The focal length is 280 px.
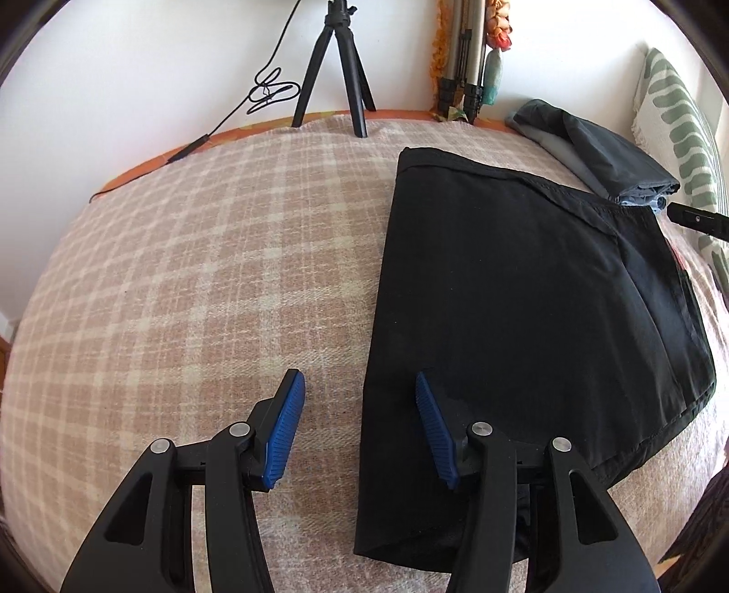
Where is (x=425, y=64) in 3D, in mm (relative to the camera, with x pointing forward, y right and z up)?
(317, 106, 378)

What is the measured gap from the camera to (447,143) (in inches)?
11.34

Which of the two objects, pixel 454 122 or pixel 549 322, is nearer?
pixel 549 322

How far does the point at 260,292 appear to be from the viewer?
0.161 meters

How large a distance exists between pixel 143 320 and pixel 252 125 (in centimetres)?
36.4

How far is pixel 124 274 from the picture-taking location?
179 millimetres

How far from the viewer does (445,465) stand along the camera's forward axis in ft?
0.223

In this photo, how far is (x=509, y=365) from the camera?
12.0 cm

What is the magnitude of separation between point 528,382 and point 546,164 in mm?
341

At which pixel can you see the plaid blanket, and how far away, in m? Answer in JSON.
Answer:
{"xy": [205, 274], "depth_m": 0.172}

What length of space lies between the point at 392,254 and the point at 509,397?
0.099 metres

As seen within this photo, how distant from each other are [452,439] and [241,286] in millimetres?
146

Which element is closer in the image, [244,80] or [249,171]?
[249,171]

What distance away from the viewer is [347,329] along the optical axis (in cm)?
14.5

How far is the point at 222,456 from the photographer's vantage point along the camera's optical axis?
0.200 ft

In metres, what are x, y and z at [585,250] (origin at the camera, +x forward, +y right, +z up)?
(0.156, 0.169, 0.038)

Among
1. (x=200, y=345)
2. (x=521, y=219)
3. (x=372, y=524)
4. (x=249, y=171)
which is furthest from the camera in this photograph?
(x=249, y=171)

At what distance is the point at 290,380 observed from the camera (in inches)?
4.19
